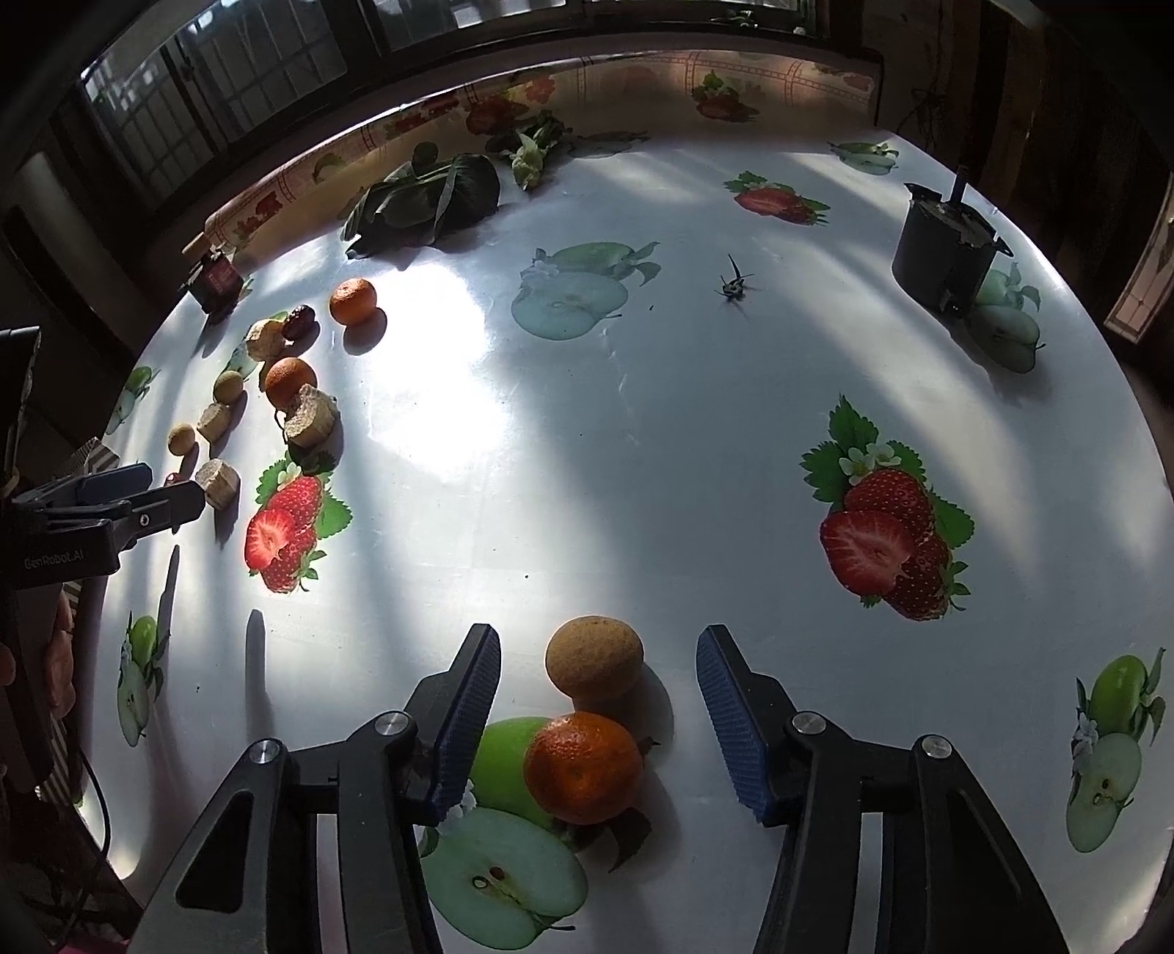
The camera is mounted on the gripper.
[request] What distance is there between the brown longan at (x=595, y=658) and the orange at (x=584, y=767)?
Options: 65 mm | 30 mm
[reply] 30 mm
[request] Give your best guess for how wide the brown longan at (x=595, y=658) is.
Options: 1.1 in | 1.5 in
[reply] 1.1 in
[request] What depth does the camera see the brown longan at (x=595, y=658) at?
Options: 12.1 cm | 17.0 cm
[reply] 12.1 cm
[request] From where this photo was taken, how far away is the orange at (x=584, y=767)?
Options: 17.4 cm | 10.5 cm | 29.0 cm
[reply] 10.5 cm
